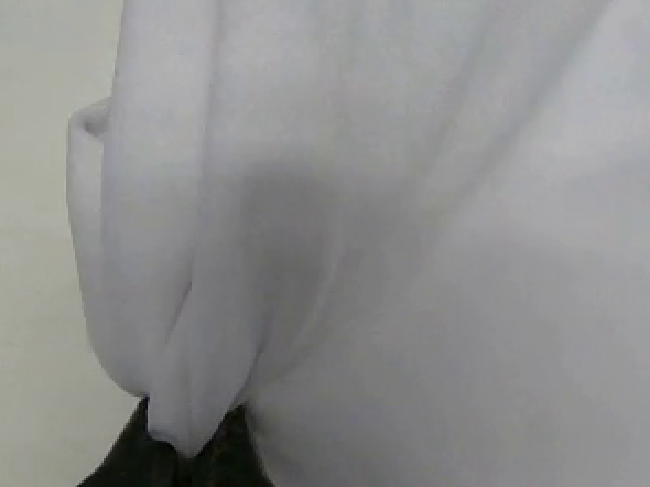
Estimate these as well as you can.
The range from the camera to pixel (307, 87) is one hundred ninety-three millimetres.
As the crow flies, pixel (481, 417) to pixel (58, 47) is one hundred fifty-one millimetres.
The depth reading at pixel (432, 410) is two hundred twenty-two millimetres.
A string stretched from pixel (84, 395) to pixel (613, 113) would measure one hundred fifty-seven millimetres.
